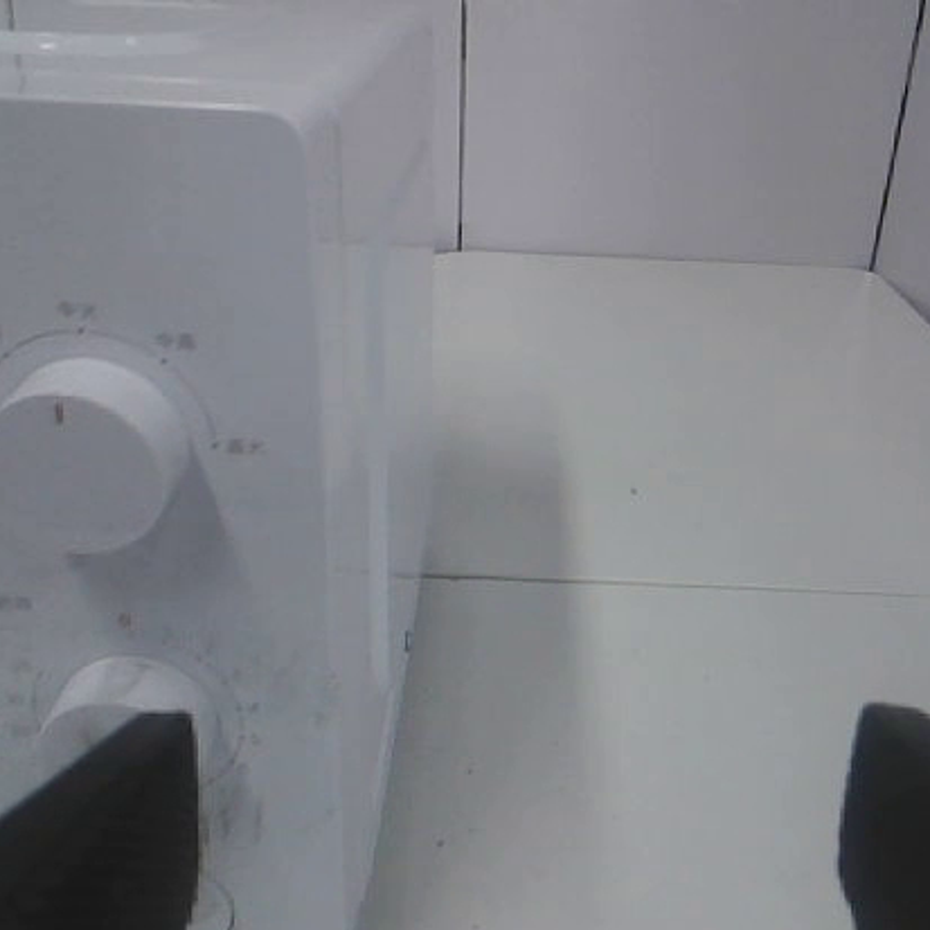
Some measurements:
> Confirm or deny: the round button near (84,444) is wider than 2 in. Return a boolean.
False
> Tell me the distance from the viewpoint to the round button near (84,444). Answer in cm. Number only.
22.1
